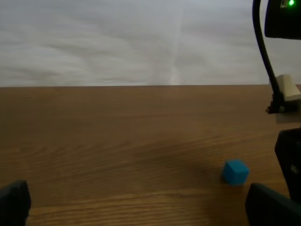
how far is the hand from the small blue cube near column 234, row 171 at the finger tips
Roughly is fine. 291 mm
